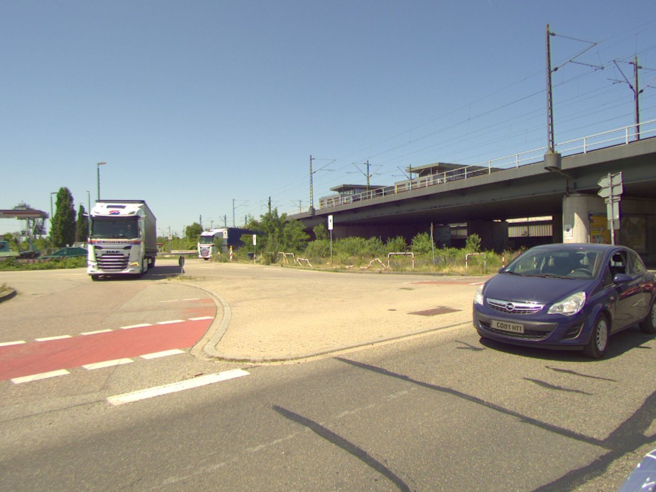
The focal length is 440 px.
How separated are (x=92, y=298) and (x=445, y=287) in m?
12.0

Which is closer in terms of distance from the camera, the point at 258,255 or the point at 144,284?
the point at 144,284

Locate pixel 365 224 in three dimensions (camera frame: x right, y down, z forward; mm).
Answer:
(6082, -3342, 71885)

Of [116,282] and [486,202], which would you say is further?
[486,202]

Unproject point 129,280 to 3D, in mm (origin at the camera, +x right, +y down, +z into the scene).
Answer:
(-9796, 1659, 21130)

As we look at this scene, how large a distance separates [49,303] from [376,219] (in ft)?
178

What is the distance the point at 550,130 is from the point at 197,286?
944 inches

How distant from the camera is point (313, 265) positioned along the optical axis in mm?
29917

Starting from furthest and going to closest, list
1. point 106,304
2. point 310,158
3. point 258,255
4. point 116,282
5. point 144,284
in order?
point 310,158 > point 258,255 > point 116,282 > point 144,284 > point 106,304

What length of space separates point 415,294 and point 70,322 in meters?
9.59

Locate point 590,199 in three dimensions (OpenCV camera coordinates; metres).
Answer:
(16.87, -2.89, 28.92)

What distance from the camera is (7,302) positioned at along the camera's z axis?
1210cm

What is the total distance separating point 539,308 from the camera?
5.85 meters

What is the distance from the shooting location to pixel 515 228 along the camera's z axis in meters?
72.2

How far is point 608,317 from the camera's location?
19.4ft

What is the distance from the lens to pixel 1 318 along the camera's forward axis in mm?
8928

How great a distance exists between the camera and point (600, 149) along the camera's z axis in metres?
26.1

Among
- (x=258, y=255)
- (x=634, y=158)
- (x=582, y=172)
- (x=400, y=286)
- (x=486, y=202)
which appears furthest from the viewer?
(x=258, y=255)

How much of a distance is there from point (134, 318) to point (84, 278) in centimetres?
1643

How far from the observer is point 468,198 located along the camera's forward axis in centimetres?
3937

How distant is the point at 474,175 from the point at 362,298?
86.8 feet

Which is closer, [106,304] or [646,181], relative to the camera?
[106,304]

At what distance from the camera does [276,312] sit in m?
9.80
